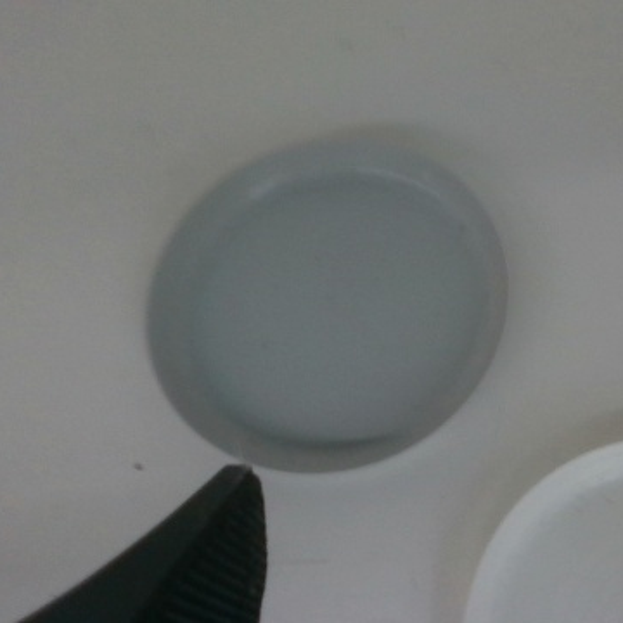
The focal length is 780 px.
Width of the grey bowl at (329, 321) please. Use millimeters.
About 192 mm, judging by the image.
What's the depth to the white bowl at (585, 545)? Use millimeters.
I'd estimate 365 mm.
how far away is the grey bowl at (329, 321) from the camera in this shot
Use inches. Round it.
About 16 in.
